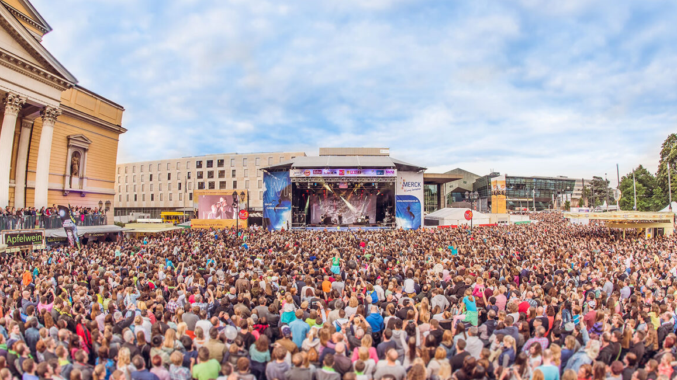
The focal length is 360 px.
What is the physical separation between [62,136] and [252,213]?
2328 centimetres

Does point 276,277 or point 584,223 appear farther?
point 584,223

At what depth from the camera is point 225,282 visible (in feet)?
30.4

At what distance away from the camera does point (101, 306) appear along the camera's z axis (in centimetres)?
733

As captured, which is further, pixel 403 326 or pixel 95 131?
pixel 95 131

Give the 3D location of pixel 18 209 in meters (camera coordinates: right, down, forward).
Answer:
(-16.94, 1.06, 19.16)

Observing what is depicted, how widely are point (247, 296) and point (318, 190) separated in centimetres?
2817

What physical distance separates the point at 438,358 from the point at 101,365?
3.99 metres

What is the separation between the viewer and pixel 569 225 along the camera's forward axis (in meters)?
30.4

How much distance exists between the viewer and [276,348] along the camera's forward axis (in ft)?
14.4

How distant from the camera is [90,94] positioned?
27557 millimetres

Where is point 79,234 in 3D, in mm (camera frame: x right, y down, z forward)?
(-15389, 2642, 21429)

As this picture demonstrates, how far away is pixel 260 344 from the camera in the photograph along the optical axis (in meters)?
4.76

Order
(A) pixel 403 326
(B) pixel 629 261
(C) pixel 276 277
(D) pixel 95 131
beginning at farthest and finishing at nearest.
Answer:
(D) pixel 95 131 > (B) pixel 629 261 > (C) pixel 276 277 > (A) pixel 403 326

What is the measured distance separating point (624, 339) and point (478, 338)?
2.11m

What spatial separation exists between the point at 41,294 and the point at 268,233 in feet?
52.7

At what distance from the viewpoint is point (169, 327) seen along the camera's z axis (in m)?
5.71

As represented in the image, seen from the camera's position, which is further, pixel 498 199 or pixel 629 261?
pixel 498 199

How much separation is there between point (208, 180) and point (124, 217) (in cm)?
2584

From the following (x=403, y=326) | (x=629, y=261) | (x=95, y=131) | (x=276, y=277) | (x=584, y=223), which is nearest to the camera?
(x=403, y=326)

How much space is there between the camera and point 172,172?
227 feet

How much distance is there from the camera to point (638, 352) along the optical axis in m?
4.80

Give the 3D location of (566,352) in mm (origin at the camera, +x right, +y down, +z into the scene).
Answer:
(3080, 2206, 4784)
